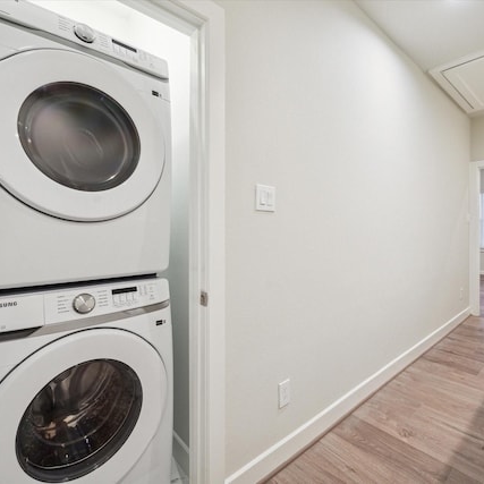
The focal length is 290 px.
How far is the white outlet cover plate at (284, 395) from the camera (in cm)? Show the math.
Opposite edges: (284, 380), (284, 407)
Physical size ≈ 13.0 cm
Apparent size = 407 - 380 = 27 px
Depth = focal length × physical size / apparent size = 290 × 13.0 / 27 = 139.6 cm
